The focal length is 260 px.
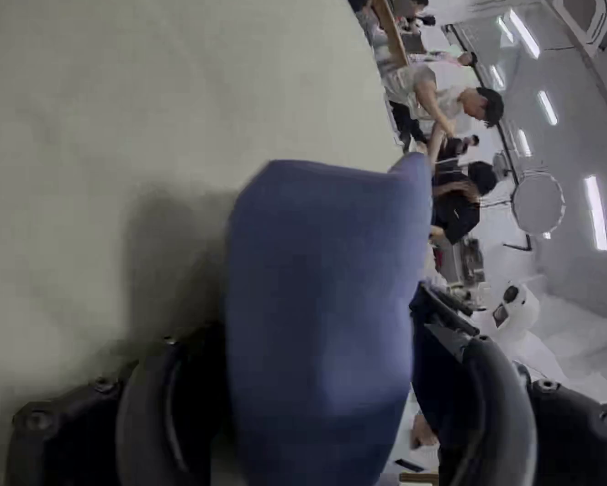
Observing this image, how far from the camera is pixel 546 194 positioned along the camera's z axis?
1.49 metres

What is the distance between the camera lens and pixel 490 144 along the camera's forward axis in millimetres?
4707

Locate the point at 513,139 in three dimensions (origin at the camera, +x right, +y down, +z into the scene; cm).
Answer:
(478.0, -221.6, 428.5)

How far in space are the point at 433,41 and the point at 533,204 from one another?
16.517ft

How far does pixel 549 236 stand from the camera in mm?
3209

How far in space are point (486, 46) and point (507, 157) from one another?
2.88m

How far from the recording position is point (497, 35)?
366.1cm

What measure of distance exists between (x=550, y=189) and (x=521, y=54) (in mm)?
5207

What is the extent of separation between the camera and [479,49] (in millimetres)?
4099

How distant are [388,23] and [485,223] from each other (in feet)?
11.93

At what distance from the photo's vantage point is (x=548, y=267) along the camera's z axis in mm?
3271

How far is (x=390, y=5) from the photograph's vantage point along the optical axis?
1001 millimetres

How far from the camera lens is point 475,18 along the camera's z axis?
3828 mm

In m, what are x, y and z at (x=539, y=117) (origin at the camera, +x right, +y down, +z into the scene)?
(4.969, -2.495, 3.468)

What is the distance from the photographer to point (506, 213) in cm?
347.7

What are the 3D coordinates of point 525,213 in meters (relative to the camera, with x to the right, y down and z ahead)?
(1.822, -0.185, 1.609)
